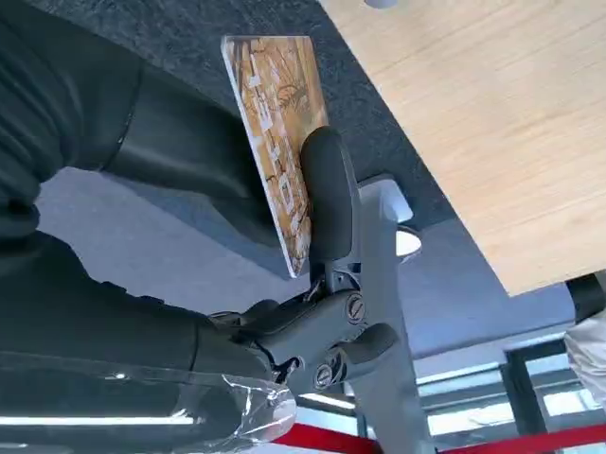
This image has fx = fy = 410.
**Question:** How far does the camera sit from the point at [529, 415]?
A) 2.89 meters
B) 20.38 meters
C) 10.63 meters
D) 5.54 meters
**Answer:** A

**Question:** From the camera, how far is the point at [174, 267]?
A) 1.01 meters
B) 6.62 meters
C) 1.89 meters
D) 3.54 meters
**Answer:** C

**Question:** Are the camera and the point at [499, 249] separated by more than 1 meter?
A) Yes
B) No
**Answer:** B

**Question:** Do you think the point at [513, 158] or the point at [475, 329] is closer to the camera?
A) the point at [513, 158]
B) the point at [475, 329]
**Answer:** A

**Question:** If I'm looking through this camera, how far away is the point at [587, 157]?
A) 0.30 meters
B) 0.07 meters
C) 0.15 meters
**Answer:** A

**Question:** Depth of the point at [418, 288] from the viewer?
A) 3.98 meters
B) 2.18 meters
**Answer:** B

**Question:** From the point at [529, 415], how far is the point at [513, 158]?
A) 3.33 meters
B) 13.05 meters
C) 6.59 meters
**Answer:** A

